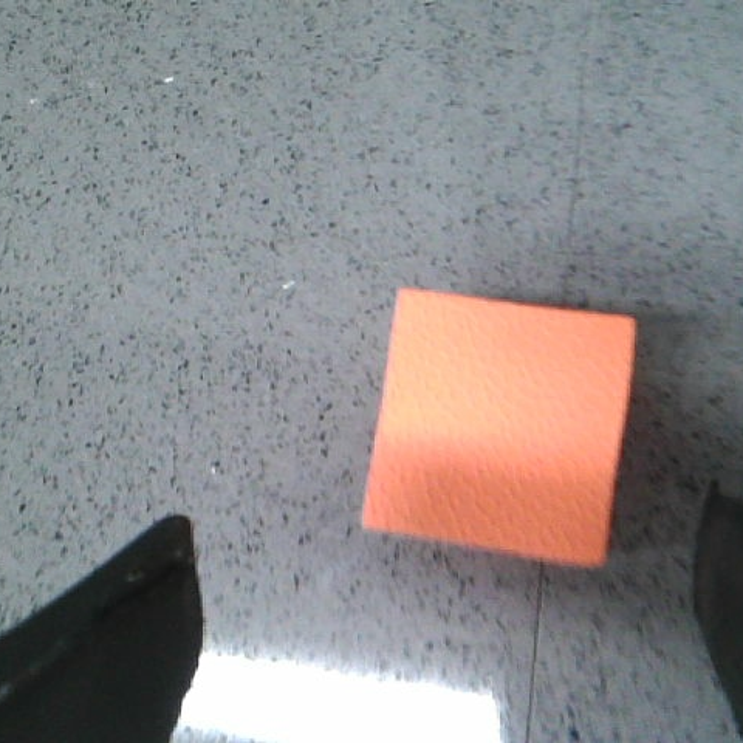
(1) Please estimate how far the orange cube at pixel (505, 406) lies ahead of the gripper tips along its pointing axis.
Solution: about 2.9 inches
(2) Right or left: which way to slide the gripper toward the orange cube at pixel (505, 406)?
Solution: right
